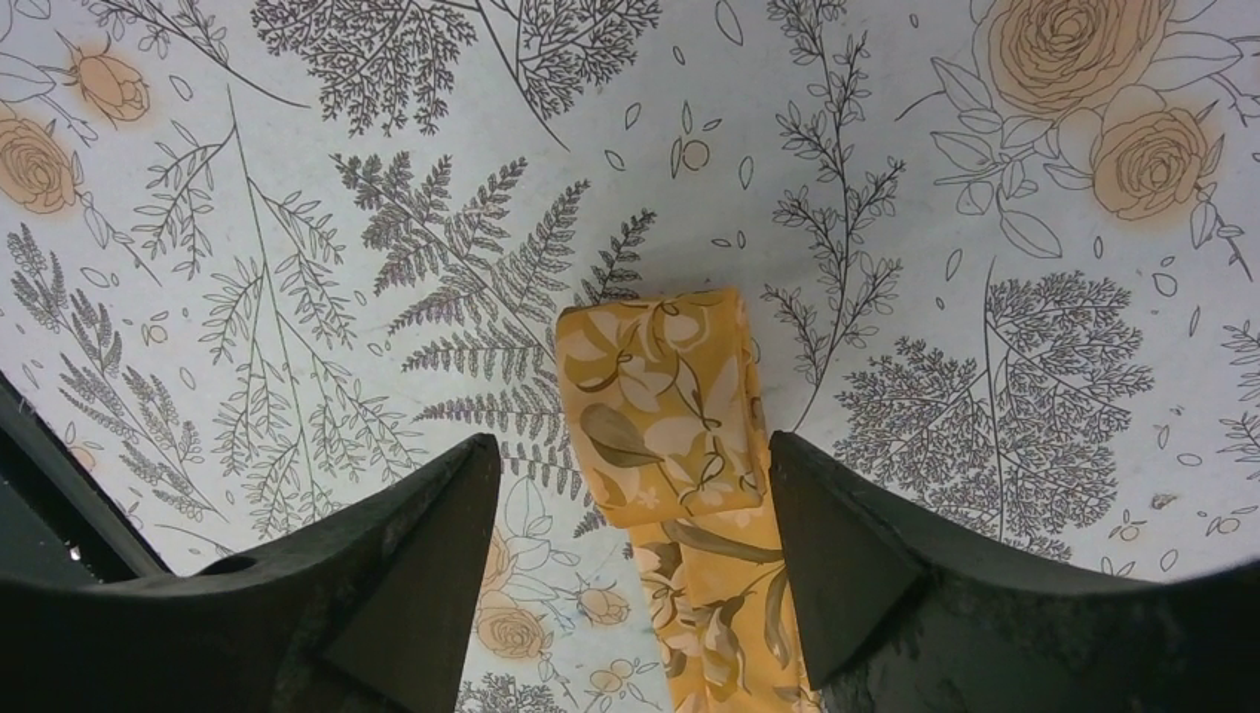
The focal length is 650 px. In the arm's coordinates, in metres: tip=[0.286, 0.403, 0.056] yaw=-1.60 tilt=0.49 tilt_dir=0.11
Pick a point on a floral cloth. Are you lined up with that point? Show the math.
Floral cloth: at (658, 370)
Going straight down, the gripper lands at: (635, 427)
Error right in the picture ≈ 0.006 m
Error up in the picture ≈ 0.014 m
Picture right, in the arm's axes = (cos(yaw), sin(yaw)) = (cos(-1.60), sin(-1.60)) = (-0.029, -1.000)
Picture up, in the arm's axes = (-sin(yaw), cos(yaw)) = (1.000, -0.029)
Move = error right × picture right + error up × picture up = 0.006 × (-0.029, -1.000) + 0.014 × (1.000, -0.029) = (0.014, -0.006) m
New position = tip + move = (0.286, 0.403) + (0.014, -0.006) = (0.300, 0.397) m
Length of the move = √(0.014² + (-0.006)²) = 0.015 m
Lined up (within 0.02 m)? 0.015 < 0.02, so yes
